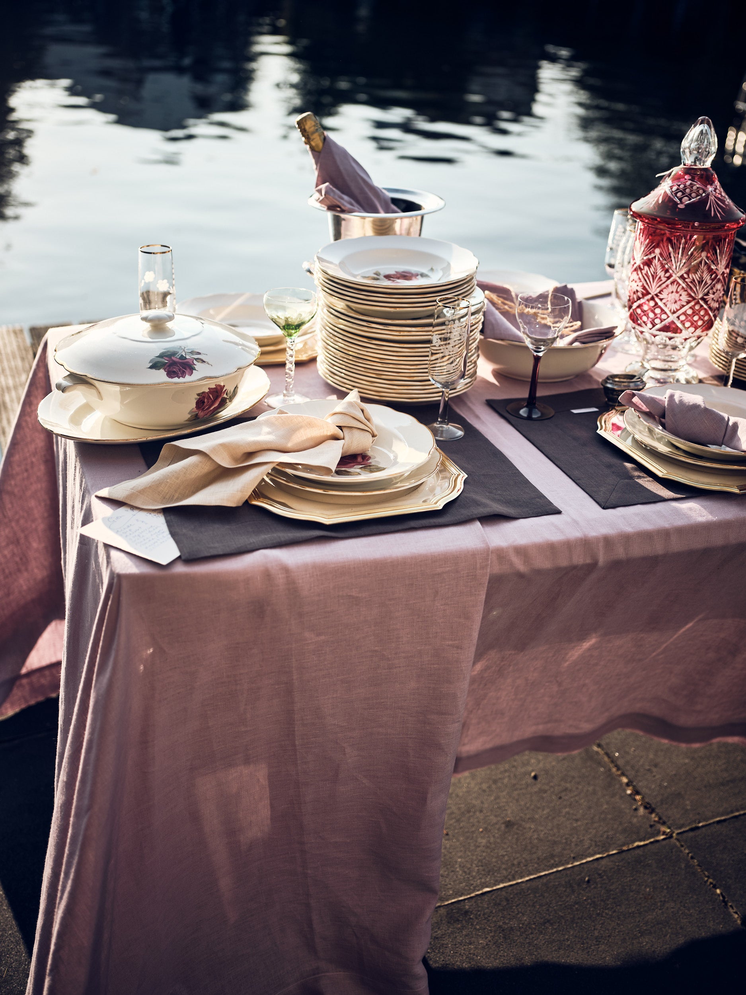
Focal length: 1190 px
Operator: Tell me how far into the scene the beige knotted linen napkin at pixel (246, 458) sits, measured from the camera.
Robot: ~1.409 m
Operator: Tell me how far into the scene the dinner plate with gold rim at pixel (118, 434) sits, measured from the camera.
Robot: ~1.499 m
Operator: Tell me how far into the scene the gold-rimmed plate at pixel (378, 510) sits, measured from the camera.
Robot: ~1.395 m
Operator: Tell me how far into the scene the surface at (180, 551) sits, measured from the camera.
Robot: ~1.305 m
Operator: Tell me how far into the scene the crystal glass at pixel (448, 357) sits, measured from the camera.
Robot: ~1.584 m
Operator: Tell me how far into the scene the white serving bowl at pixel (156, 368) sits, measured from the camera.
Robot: ~1.455 m
